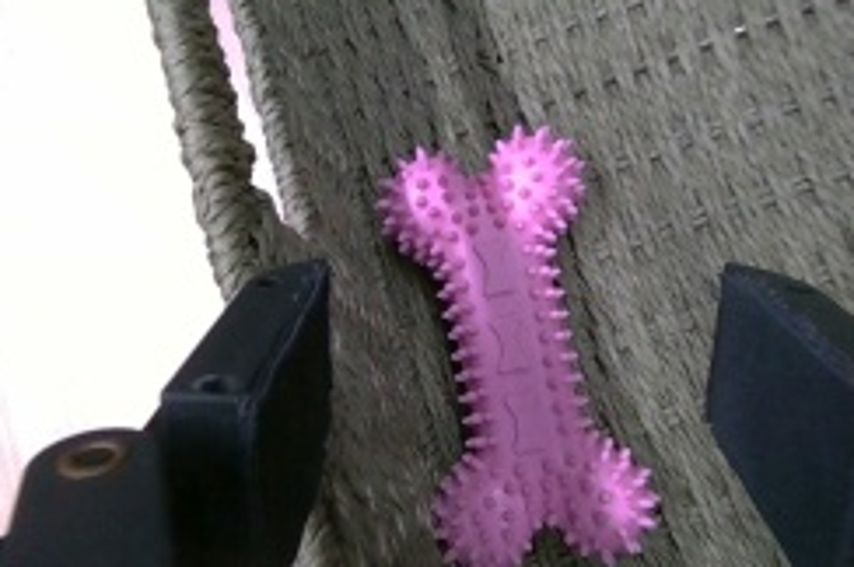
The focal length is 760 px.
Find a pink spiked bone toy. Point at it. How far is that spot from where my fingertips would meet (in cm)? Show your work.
Where the fingertips would meet: at (507, 303), depth ~ 11.2 cm
Pink spiked bone toy: at (544, 474), depth ~ 19.3 cm
Ahead = object depth - fingertip depth = 19.3 - 11.2 = 8.1 cm
Right of the fingertips ~ 1.6 cm
Down from the fingertips ~ 4.8 cm
Straight-line distance = sqrt(ahead**2 + right**2 + down**2) = sqrt(8.1**2 + 1.6**2 + 4.8**2) = 9.6 cm
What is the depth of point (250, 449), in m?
0.069
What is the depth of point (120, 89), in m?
0.269
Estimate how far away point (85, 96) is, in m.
0.271
